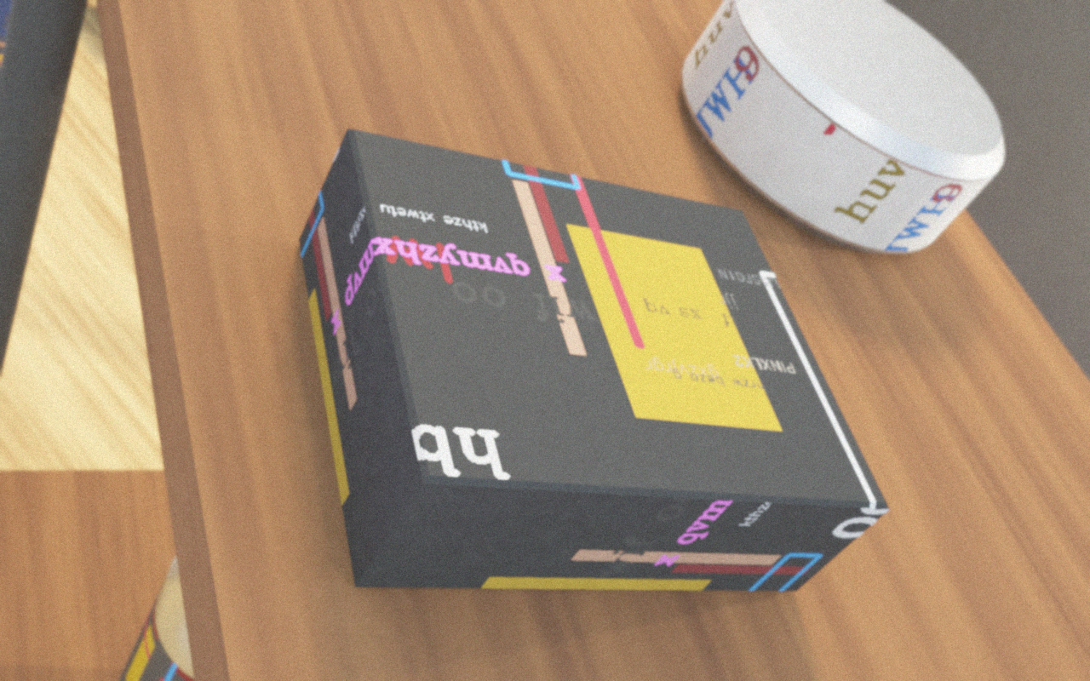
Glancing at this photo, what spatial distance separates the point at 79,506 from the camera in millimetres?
465

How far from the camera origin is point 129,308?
561 millimetres

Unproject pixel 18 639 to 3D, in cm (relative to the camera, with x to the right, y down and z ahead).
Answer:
(-18.9, 10.7, 42.0)

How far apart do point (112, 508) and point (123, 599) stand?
0.04 metres

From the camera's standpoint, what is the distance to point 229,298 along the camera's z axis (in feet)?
0.65

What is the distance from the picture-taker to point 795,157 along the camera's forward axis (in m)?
0.29

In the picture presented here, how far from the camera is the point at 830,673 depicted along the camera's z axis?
0.20m

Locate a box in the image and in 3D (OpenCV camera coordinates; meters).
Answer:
[565,384], at (0.003, 0.007, 0.178)

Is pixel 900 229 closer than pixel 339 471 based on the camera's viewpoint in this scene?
No

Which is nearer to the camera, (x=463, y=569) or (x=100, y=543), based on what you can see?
(x=463, y=569)

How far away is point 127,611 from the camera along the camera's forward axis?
0.45 m

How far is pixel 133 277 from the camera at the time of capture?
57.5 centimetres

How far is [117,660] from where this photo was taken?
431mm

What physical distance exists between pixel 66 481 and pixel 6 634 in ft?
0.23

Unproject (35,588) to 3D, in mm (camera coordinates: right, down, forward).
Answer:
(-189, 92, 435)

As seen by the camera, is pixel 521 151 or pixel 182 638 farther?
pixel 182 638

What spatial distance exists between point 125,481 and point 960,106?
35.1 centimetres

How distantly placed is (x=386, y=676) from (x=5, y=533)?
0.34m
